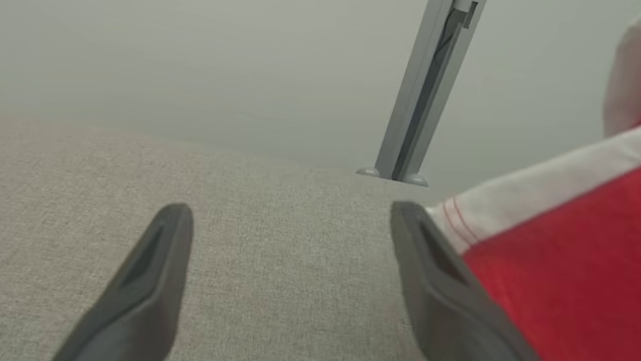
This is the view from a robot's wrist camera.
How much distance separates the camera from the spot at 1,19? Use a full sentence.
The distance between the camera and the spot at 1,19 comes out to 651 millimetres.
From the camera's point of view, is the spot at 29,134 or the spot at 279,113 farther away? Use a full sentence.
Of the spot at 279,113 and the spot at 29,134, the one sitting further away is the spot at 279,113.
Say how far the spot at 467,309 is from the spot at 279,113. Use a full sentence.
Taking depth into account, the spot at 467,309 and the spot at 279,113 are 650 millimetres apart.
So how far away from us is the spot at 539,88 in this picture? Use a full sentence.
The spot at 539,88 appears at a camera distance of 694 millimetres.
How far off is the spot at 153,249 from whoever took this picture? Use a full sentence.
The camera is separated from the spot at 153,249 by 86 millimetres.
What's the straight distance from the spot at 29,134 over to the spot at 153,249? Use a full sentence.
The spot at 153,249 lies at a distance from the spot at 29,134 of about 369 millimetres.
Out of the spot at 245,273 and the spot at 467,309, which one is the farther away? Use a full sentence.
Of the spot at 245,273 and the spot at 467,309, the more remote from the camera is the spot at 245,273.
